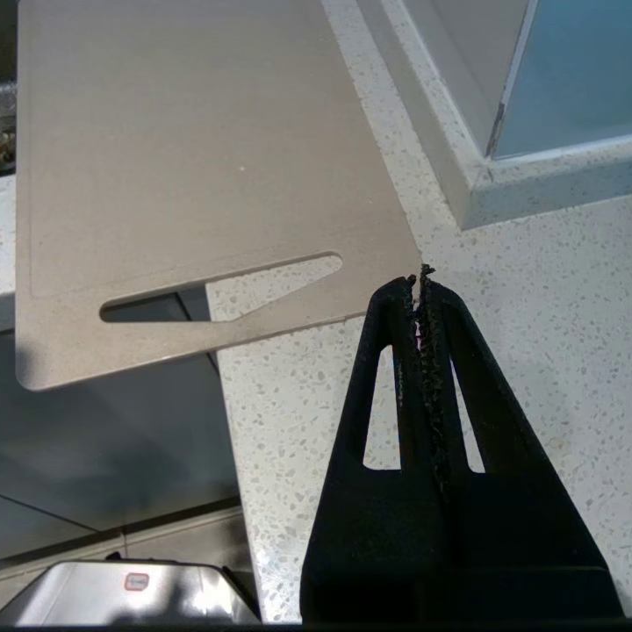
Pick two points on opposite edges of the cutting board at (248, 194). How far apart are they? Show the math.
Physical size ≈ 26.2 cm
Edge pixels: (17, 194), (396, 194)
Size in the image = 396 - 17 = 379 px
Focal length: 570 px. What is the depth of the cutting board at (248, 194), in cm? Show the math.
Depth = focal length * physical size / size in the image = 570 * 26.2 / 379 = 39.4 cm
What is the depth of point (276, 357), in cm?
33.6
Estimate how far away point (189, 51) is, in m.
0.451
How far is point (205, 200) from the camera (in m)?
0.387
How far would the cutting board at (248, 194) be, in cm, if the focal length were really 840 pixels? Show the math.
Depth = focal length * physical size / size in the image = 840 * 26.2 / 379 = 58.1 cm
